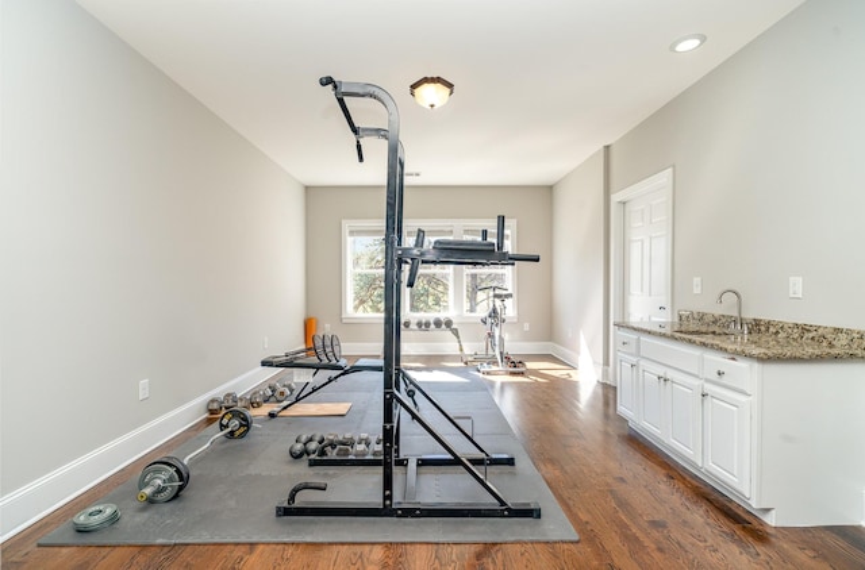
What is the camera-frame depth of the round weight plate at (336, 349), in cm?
329.1
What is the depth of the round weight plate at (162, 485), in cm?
212.1
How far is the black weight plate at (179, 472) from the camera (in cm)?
214.1
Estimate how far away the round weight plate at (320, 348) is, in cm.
318.4
